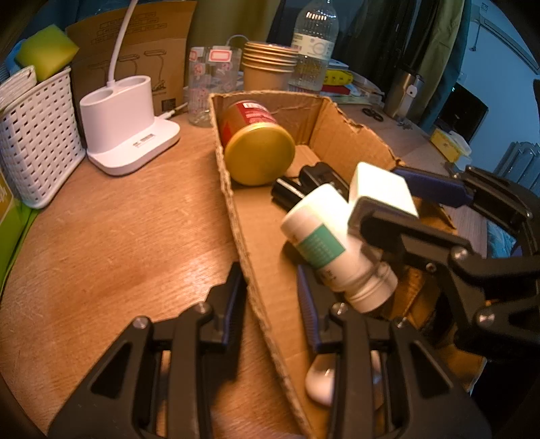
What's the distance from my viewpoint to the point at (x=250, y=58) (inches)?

7.9 in

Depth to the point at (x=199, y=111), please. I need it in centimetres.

22.0 cm

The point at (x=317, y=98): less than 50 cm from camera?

yes

